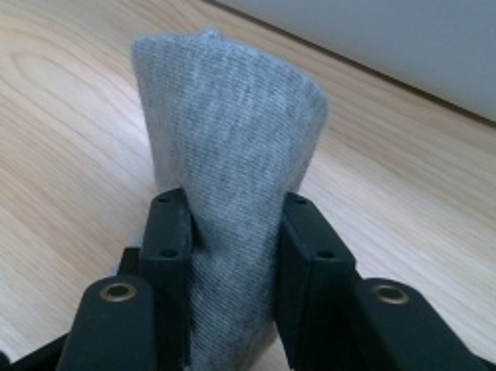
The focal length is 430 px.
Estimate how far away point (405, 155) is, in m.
0.151
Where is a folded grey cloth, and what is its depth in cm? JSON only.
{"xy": [229, 161], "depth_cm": 8.6}
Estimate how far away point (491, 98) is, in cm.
14.5
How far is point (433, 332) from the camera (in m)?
0.062
